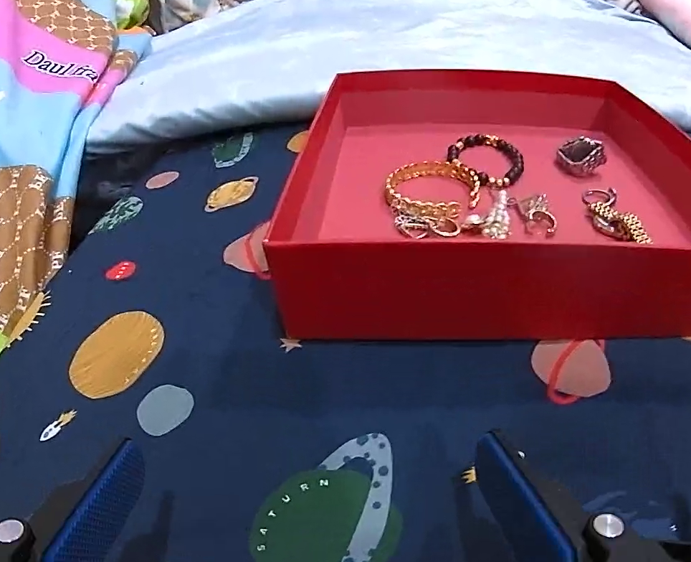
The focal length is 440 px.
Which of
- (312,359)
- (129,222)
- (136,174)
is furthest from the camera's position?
(136,174)

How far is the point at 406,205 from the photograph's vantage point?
24.3 centimetres

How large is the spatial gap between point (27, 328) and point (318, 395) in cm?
18.4

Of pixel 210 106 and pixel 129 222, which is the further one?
pixel 210 106

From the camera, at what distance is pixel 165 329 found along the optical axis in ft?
0.650

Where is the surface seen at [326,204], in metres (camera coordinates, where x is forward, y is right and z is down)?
(0.261, -0.011, -0.045)

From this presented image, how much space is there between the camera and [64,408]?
16.3 centimetres

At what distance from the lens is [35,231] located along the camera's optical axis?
282mm

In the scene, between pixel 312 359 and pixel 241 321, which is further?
pixel 241 321

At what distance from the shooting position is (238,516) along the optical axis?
0.126 meters

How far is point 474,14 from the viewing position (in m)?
0.649

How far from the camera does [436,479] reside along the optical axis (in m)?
0.131

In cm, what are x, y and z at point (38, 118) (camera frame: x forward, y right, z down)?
(35.3, -31.1, -17.5)

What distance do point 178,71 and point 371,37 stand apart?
0.240 m

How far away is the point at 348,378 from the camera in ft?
0.546

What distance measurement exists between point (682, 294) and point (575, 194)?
126mm

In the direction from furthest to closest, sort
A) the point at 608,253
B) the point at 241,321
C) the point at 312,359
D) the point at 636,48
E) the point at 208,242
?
the point at 636,48 → the point at 208,242 → the point at 241,321 → the point at 312,359 → the point at 608,253

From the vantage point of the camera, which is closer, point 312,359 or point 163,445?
point 163,445

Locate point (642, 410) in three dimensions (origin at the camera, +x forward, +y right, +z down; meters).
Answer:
(0.137, 0.117, 0.047)

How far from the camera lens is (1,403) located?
16.7 cm

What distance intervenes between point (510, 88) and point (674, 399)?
26.9 centimetres

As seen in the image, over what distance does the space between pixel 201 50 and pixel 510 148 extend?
491 millimetres

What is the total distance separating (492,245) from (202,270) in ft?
0.511
